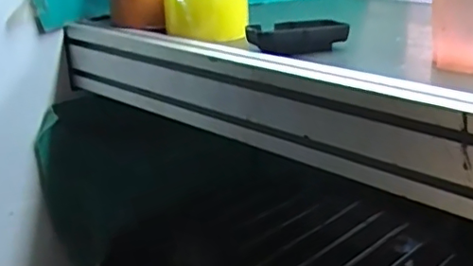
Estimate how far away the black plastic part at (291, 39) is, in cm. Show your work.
Endpoints: (247, 41), (349, 34)
Actual size ≈ 11.1 cm
Size in the image = √((349 - 247)² + (41 - 34)²) = 102 px
Focal length ≈ 570 px
Depth = focal length · actual size / size in the image = 570 · 11.1 / 102 = 62.0 cm
